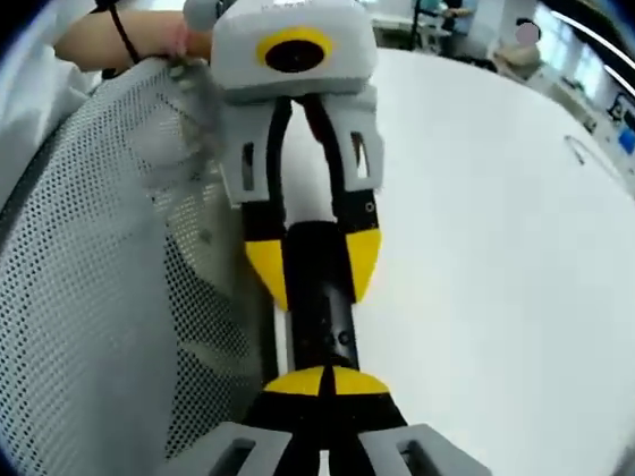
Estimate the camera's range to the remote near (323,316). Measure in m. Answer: 0.125 m
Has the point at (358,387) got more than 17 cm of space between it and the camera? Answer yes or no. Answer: no
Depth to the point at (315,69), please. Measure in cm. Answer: 9.0 cm
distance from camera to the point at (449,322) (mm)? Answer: 141 mm
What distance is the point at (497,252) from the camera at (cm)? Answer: 16.6 cm
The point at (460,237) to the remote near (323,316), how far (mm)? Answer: 134 mm
